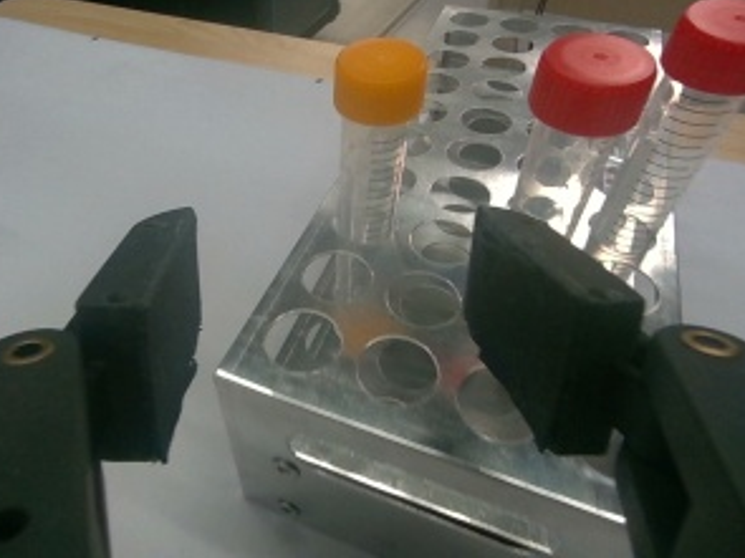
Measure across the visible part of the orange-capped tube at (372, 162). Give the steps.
Real size ≈ 5.6 cm
Edges: (364, 244), (385, 38)
Apparent size = √((385 − 364)² + (244 − 38)²) = 207 px
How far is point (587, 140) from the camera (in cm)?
10.7
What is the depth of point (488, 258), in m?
0.094
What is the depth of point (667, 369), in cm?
6.4
